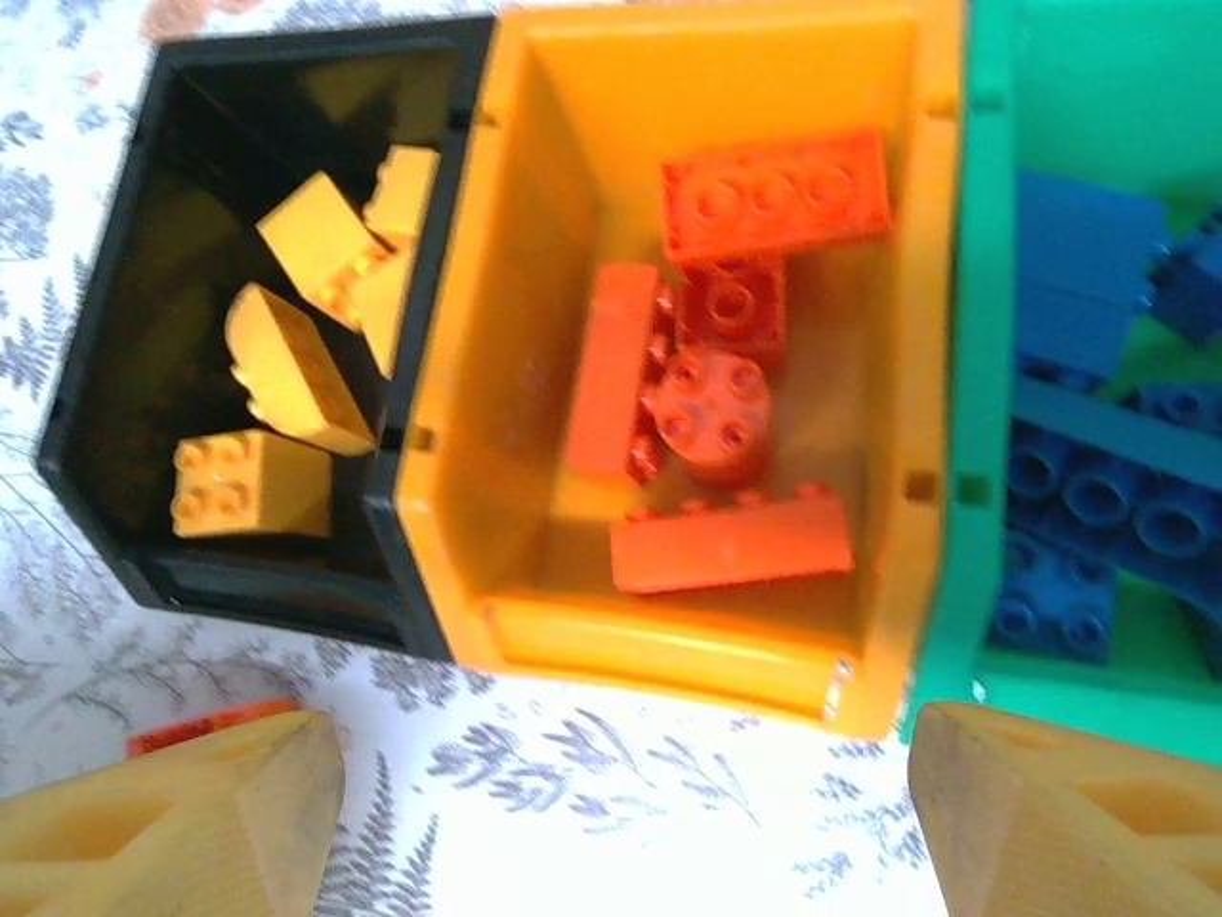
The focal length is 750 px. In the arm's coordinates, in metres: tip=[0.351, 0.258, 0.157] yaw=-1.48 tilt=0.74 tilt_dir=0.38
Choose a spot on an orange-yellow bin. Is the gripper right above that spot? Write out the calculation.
Orange-yellow bin: pixel (669, 640)
Where the gripper would land: (730, 699)
Gap right in the picture ≈ -0.014 m
Gap up in the picture ≈ 0.015 m
Picture right, in the arm's axes = (cos(yaw), sin(yaw)) = (cos(-1.48), sin(-1.48)) = (0.091, -0.996)
Picture up, in the arm's axes = (-sin(yaw), cos(yaw)) = (0.996, 0.091)
Move = gap right × picture right + gap up × picture up = -0.014 × (0.091, -0.996) + 0.015 × (0.996, 0.091) = (0.014, 0.015) m
Goal = tip + move = (0.351, 0.258) + (0.014, 0.015) = (0.365, 0.273) m
Distance to move = √(0.014² + 0.015²) = 0.021 m
Lined up (within 0.02 m)? 0.021 ≥ 0.02, so no
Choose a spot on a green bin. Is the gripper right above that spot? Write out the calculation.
Green bin: pixel (955, 554)
Where the gripper would land: (730, 699)
Gap right in the picture ≈ 0.052 m
Gap up in the picture ≈ 0.028 m
Picture right, in the arm's axes = (cos(yaw), sin(yaw)) = (cos(-1.48), sin(-1.48)) = (0.091, -0.996)
Picture up, in the arm's axes = (-sin(yaw), cos(yaw)) = (0.996, 0.091)
Move = gap right × picture right + gap up × picture up = 0.052 × (0.091, -0.996) + 0.028 × (0.996, 0.091) = (0.033, -0.049) m
Goal = tip + move = (0.351, 0.258) + (0.033, -0.049) = (0.384, 0.209) m
Distance to move = √(0.033² + (-0.049)²) = 0.059 m
Lined up (within 0.02 m)? 0.059 ≥ 0.02, so no
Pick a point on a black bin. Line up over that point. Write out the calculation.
Black bin: pixel (115, 459)
Where the gripper would land: (730, 699)
Gap right in the picture ≈ -0.180 m
Gap up in the picture ≈ 0.073 m
Picture right, in the arm's axes = (cos(yaw), sin(yaw)) = (cos(-1.48), sin(-1.48)) = (0.091, -0.996)
Picture up, in the arm's axes = (-sin(yaw), cos(yaw)) = (0.996, 0.091)
Move = gap right × picture right + gap up × picture up = -0.180 × (0.091, -0.996) + 0.073 × (0.996, 0.091) = (0.056, 0.186) m
Goal = tip + move = (0.351, 0.258) + (0.056, 0.186) = (0.407, 0.444) m
Distance to move = √(0.056² + 0.186²) = 0.194 m
Already lined up (within 0.02 m)? 0.194 ≥ 0.02, so no
